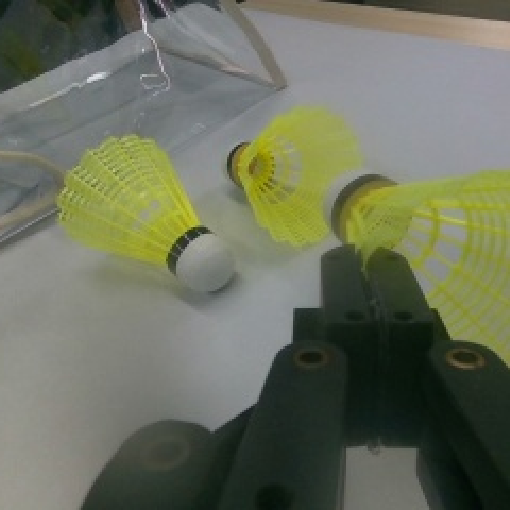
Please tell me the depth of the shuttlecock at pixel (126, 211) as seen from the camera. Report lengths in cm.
About 20.7 centimeters
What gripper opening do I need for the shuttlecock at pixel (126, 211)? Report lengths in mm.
About 67 millimeters
